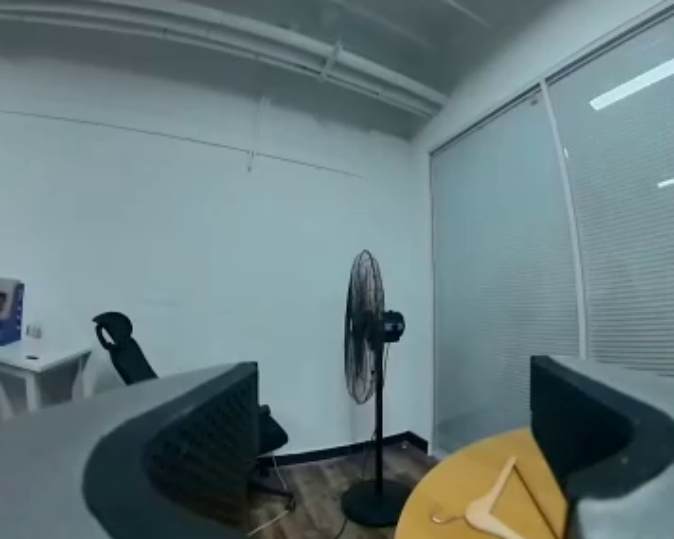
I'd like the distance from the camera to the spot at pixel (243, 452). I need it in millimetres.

Roughly 78 mm.

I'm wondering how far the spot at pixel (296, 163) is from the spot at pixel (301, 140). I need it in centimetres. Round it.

My estimate is 20 cm.

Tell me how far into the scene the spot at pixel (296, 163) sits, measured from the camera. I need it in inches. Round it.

78 in, roughly.

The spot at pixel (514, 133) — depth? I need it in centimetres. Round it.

I'd say 130 cm.

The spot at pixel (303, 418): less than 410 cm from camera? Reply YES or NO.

YES

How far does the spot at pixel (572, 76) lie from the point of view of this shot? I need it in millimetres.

912 mm, roughly.

